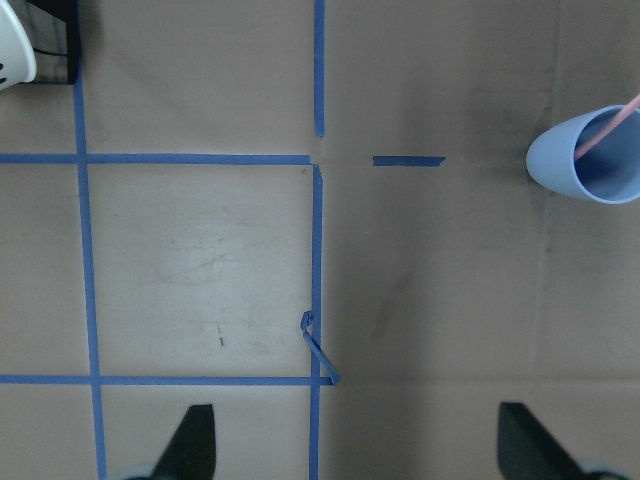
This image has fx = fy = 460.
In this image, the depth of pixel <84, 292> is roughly 49 cm.
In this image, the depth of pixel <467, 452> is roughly 52 cm.
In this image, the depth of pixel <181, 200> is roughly 48 cm.
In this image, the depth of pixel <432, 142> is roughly 47 cm.
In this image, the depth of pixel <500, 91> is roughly 46 cm.
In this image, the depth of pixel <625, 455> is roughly 53 cm.
